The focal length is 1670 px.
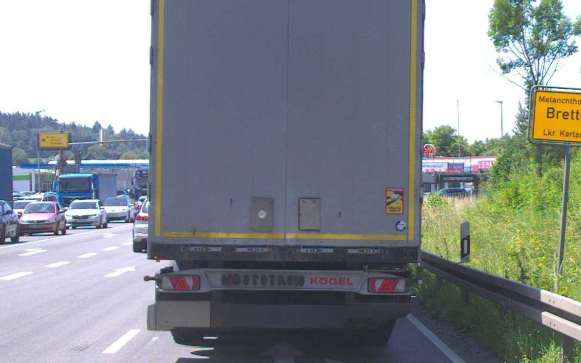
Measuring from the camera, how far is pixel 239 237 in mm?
15219

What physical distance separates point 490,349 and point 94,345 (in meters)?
4.34

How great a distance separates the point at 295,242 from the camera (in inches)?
600

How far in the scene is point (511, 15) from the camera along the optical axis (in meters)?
60.1

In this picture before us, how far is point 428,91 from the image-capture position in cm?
1527

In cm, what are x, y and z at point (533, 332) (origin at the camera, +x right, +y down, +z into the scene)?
(226, 139, 1545)

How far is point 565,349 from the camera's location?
48.9 feet

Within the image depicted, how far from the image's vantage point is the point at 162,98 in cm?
1504

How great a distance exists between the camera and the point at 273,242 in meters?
15.3

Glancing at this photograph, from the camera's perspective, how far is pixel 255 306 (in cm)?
1594

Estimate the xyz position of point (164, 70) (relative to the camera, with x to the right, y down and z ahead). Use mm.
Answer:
(-1120, -978, 14931)

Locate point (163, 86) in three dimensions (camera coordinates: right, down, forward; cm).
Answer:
(-112, -83, 1487)

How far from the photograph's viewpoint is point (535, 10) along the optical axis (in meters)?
60.5

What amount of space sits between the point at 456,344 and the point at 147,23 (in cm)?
564
